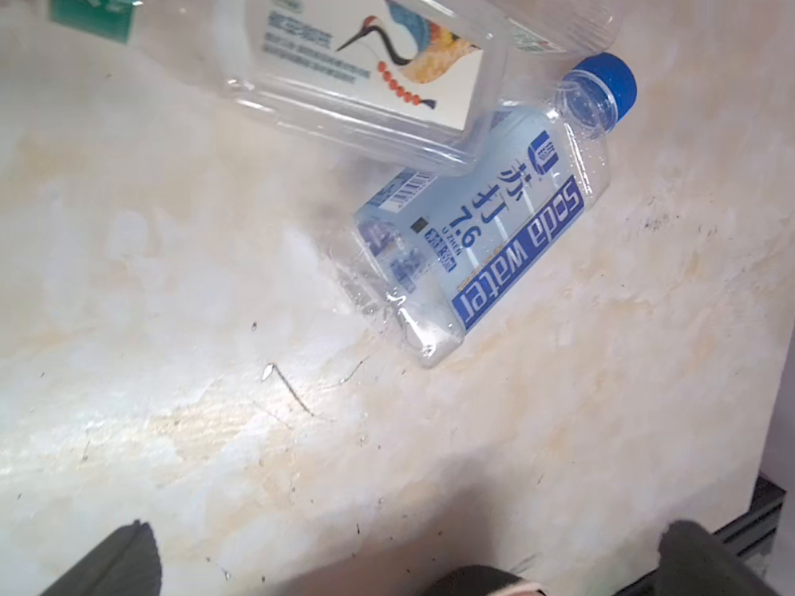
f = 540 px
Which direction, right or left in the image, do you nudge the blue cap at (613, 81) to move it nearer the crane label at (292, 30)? left
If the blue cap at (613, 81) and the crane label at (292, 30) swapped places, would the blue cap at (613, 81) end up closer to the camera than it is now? yes
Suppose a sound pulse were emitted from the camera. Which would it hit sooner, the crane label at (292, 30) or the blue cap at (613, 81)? the crane label
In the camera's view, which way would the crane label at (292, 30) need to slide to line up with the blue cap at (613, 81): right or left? right
